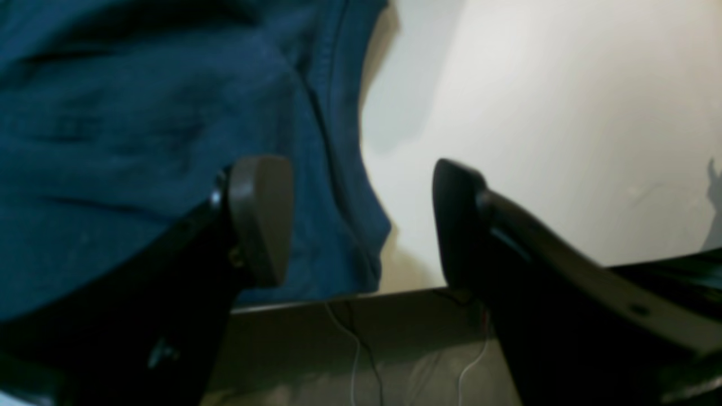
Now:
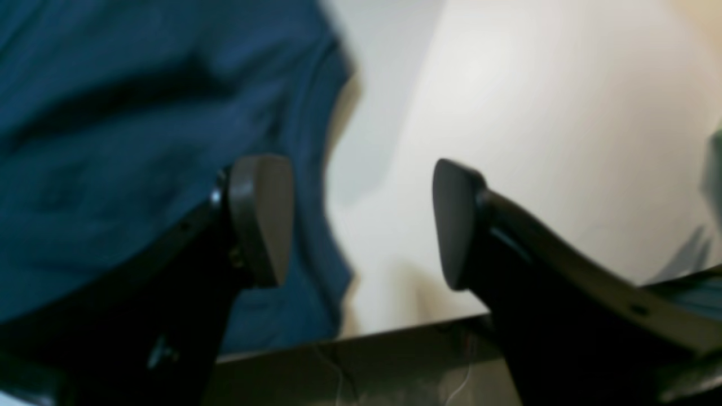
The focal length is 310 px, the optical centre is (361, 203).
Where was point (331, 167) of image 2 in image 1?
[366, 107]
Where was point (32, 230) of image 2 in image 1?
[49, 165]
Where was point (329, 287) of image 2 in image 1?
[366, 237]
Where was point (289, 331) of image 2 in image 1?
[323, 283]
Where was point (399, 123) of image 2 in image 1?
[440, 60]
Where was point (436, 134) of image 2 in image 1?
[481, 74]
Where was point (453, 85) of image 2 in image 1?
[501, 19]
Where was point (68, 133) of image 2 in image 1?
[81, 59]
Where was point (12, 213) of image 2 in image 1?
[25, 146]
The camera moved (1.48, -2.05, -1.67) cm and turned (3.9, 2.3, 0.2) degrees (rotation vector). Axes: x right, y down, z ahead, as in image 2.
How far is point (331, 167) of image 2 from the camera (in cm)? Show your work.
In image 1: (366, 107)
Lens distortion: small
With the camera's turn undone = (366, 107) rotated by (-3.9, -2.3, -0.2) degrees = (353, 130)
Shift in y = 130 - 167 = -37 px
Pixels from centre = 130 - 203 = -73 px
Depth = (focal length * move down - pixels from centre * move ahead) / shift = (310 * (-2.05) - (-73) * (-1.67)) / (-37) = (-635.5 - 121.91) / (-37) = -757.41 / (-37) = 20.5 cm
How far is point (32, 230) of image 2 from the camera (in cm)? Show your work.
In image 1: (49, 165)
Lens distortion: small
With the camera's turn undone = (49, 165) rotated by (-3.9, -2.3, -0.2) degrees = (25, 186)
Shift in y = 186 - 230 = -44 px
Pixels from centre = 186 - 203 = -17 px
Depth = (focal length * move down - pixels from centre * move ahead) / shift = (310 * (-2.05) - (-17) * (-1.67)) / (-44) = (-635.5 - 28.39) / (-44) = -663.89 / (-44) = 15.1 cm
